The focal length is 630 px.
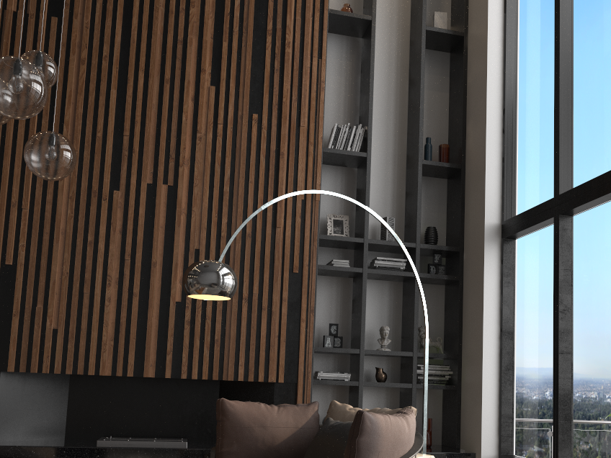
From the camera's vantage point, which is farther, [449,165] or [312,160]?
[449,165]

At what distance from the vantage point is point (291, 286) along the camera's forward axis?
5.46 meters

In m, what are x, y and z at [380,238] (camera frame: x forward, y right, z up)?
(6.06, 0.72, -0.10)

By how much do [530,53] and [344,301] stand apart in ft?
9.08

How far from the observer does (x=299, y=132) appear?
5.79m

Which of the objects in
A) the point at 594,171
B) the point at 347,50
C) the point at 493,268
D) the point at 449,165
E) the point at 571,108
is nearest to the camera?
the point at 594,171

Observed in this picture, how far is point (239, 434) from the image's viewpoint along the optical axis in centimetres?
403

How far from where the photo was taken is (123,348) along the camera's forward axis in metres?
5.06

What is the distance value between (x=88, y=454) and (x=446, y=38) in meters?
5.09

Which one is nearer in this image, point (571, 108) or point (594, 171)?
point (594, 171)

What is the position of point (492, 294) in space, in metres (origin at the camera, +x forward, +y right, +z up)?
(5.50, 1.66, -0.57)

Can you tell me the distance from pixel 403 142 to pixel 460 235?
1.15 meters

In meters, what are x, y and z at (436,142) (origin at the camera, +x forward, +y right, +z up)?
(6.58, 1.34, 0.87)

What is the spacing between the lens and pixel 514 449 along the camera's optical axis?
16.9ft

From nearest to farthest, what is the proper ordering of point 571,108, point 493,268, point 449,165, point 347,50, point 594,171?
point 594,171
point 571,108
point 493,268
point 449,165
point 347,50

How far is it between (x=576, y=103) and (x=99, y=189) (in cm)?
385

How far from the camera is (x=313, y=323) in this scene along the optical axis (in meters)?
5.40

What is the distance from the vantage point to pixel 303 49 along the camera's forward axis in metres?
5.97

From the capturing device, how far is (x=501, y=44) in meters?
6.07

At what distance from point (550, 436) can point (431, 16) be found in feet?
14.5

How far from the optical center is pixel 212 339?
5.23 meters

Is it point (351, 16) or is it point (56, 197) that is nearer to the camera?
point (56, 197)

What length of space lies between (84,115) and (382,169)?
2778 millimetres
